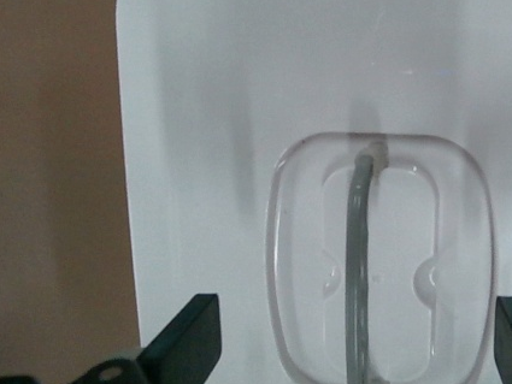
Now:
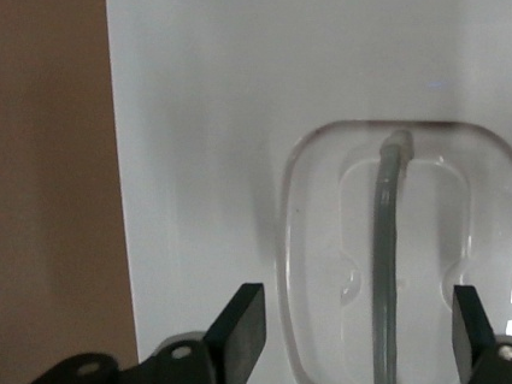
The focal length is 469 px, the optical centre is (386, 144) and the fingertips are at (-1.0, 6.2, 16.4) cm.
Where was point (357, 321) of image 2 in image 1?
[337, 312]
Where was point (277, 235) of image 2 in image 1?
[267, 233]
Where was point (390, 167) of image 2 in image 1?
[363, 176]
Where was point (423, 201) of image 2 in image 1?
[396, 205]
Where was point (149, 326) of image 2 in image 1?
[151, 313]
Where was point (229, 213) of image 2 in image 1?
[224, 212]
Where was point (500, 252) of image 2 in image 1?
[466, 252]
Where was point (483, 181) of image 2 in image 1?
[450, 188]
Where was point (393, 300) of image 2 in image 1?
[363, 295]
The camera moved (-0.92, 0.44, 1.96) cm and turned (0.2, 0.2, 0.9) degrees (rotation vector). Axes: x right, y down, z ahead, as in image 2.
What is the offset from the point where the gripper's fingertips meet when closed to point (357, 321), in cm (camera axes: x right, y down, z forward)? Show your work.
Match in image 1: (337, 312)
Lens distortion: small
With the camera's turn undone = (337, 312) rotated by (-0.2, -0.2, -0.9) degrees = (338, 315)
Disparity in x = 338 - 357 = -19 px
Pixels from centre = 338 - 386 = -48 px
Depth = (focal length * move right - pixels from centre * move ahead) / disparity = (469 * (-0.92) - (-48) * 1.96) / (-19) = (-431.48 - (-94.08)) / (-19) = -337.4 / (-19) = 17.8 cm
Right of the camera = (x - centre x) * depth / focal length = (357 - 386) * 17.8 / 469 = -1.1 cm
Down from the camera = (y - centre y) * depth / focal length = (321 - 144) * 17.8 / 469 = 6.7 cm
Offset = (right, down, depth) - fingertips = (-1.1, 6.7, 17.8) - (-1.0, 6.2, 16.4) = (-0.1, 0.5, 1.4) cm
Between the fingers? maybe
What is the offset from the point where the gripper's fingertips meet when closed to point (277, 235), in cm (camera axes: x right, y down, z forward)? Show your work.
Match in image 1: (267, 233)
Lens distortion: small, but there's too little parallax to triangulate reliably
Estimated depth ≈ 17.7 cm
Right of the camera = (x - centre x) * depth / focal length = (277 - 386) * 17.7 / 469 = -4.1 cm
Down from the camera = (y - centre y) * depth / focal length = (235 - 144) * 17.7 / 469 = 3.4 cm
Offset = (right, down, depth) - fingertips = (-4.1, 3.4, 17.7) - (-1.0, 6.2, 16.4) = (-3.1, -2.8, 1.3) cm
Between the fingers? no
